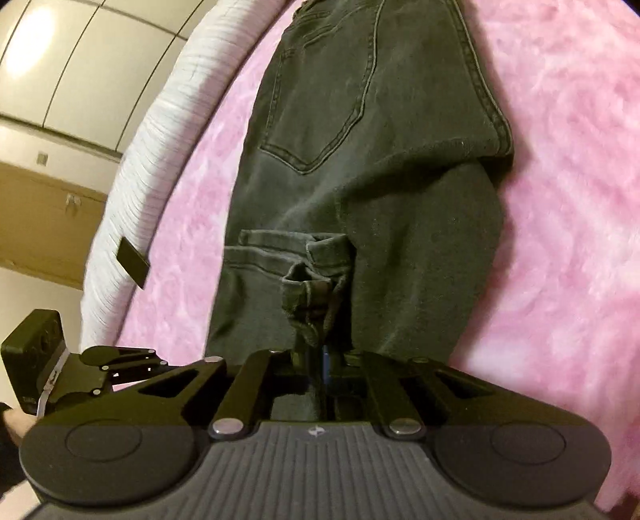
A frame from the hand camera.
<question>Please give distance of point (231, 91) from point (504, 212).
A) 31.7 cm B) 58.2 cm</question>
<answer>B) 58.2 cm</answer>
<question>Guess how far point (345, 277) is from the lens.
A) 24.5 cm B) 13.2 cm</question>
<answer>B) 13.2 cm</answer>
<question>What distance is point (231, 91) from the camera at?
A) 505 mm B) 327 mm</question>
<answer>A) 505 mm</answer>
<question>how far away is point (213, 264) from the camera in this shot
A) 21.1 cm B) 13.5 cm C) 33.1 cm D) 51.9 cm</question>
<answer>C) 33.1 cm</answer>
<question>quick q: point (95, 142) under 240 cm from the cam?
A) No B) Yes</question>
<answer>B) Yes</answer>
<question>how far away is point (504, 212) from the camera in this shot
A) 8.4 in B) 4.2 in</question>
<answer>B) 4.2 in</answer>
